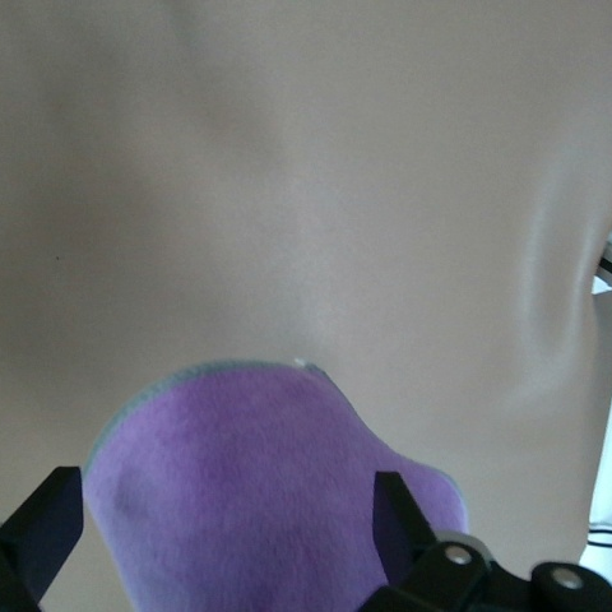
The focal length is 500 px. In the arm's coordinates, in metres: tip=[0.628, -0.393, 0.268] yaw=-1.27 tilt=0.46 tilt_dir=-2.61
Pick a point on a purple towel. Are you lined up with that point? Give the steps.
Purple towel: pixel (228, 477)
Going straight down, the gripper lands at: (229, 498)
Offset right in the picture ~ 0.000 m
Offset up in the picture ~ 0.001 m
Picture right, in the arm's axes = (cos(yaw), sin(yaw)) = (cos(-1.27), sin(-1.27)) = (0.296, -0.955)
Picture up, in the arm's axes = (-sin(yaw), cos(yaw)) = (0.955, 0.296)
Move = offset right * picture right + offset up * picture up = 0.000 * (0.296, -0.955) + 0.001 * (0.955, 0.296) = (0.001, 0.000) m
Target = tip + move = (0.628, -0.393) + (0.001, 0.000) = (0.629, -0.393) m
Distance to move = sqrt(0.001**2 + 0.000**2) = 0.001 m
Lined up (within 0.02 m)? 0.001 < 0.02, so yes
